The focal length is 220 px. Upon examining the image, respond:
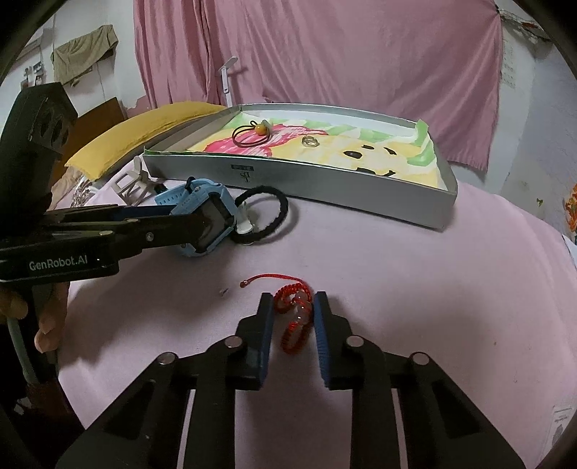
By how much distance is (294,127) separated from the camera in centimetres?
32.7

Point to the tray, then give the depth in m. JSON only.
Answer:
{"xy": [325, 180], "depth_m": 0.164}

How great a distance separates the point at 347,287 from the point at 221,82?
1.478 metres

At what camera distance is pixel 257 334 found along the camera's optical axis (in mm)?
82

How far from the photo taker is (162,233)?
0.110m

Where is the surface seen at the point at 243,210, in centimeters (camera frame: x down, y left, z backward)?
(-2.6, 3.6, -16.8)

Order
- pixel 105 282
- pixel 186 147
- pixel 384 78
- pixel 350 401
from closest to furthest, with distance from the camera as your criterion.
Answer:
pixel 350 401 → pixel 105 282 → pixel 186 147 → pixel 384 78

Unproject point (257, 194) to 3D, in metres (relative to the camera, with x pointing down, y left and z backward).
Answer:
(-0.046, 0.030, -0.202)

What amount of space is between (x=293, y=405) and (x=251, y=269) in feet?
0.298

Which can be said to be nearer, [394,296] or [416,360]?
[416,360]

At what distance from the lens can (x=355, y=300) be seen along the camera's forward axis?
0.128 meters

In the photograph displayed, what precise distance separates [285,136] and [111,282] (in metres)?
0.285

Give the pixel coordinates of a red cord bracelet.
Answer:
(302,313)

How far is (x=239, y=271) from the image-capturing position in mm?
148

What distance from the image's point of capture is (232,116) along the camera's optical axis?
369mm

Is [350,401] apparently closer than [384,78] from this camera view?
Yes

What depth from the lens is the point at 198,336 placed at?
11.8 centimetres

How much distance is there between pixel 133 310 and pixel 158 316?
0.084ft

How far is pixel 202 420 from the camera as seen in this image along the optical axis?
41 millimetres

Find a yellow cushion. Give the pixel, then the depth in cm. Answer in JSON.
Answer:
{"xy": [137, 134], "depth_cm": 50.1}

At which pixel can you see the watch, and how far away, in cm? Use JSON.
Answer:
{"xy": [213, 202], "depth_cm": 14.7}
